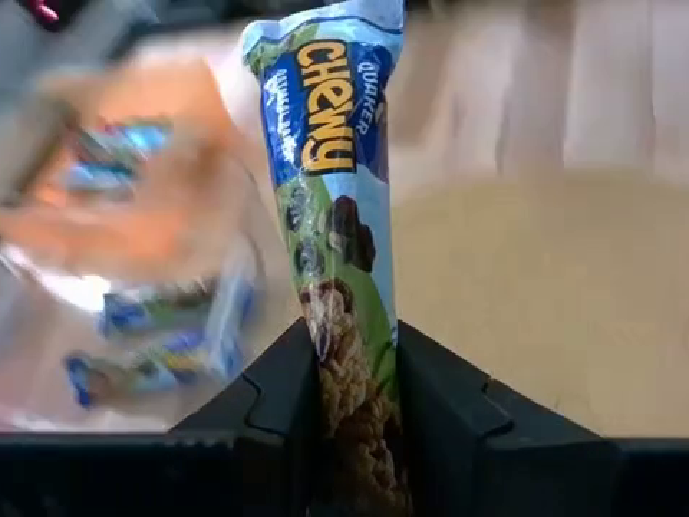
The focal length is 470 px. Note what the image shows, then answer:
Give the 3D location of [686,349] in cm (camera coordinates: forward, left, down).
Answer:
(25.4, -18.0, 4.8)

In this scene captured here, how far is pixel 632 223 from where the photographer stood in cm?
29.8

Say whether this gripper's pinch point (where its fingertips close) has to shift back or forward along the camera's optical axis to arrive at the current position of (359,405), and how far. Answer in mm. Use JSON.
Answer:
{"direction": "back", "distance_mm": 24}

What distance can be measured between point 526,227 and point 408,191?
0.090 m

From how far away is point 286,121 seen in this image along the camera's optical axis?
9.9 cm

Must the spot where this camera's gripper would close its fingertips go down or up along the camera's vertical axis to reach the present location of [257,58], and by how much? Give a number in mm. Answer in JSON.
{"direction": "up", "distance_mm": 66}

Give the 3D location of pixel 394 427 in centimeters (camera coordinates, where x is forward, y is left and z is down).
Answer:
(8.8, -0.9, 3.2)

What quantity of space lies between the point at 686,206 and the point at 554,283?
93 mm

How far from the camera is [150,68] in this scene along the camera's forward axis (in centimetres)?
47.8

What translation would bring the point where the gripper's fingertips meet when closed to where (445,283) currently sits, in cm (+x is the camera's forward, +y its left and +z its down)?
(20.1, -6.3, -0.3)

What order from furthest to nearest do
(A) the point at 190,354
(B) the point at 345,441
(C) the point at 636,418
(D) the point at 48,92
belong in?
(D) the point at 48,92 → (A) the point at 190,354 → (C) the point at 636,418 → (B) the point at 345,441

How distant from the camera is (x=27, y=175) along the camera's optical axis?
520mm

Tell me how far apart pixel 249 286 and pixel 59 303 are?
19.4cm

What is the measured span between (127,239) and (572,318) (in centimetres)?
36.7

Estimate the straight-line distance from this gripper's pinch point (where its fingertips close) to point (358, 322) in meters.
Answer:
0.022

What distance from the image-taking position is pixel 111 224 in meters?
0.437

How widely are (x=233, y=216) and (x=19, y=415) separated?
0.764 ft

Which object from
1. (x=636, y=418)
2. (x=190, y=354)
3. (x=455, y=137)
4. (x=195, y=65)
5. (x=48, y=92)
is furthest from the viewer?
(x=48, y=92)

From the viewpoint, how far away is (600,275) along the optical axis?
0.287 meters

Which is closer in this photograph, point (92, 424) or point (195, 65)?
point (92, 424)

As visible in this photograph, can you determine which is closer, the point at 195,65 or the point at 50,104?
the point at 195,65

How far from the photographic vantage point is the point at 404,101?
41.4cm

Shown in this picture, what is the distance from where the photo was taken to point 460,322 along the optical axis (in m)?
0.295

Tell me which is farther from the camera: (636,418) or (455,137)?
(455,137)

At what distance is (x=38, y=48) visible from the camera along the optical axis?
2.796 m

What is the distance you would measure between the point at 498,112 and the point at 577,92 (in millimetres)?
59

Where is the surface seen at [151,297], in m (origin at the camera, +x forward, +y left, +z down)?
(0.343, 0.146, 0.030)
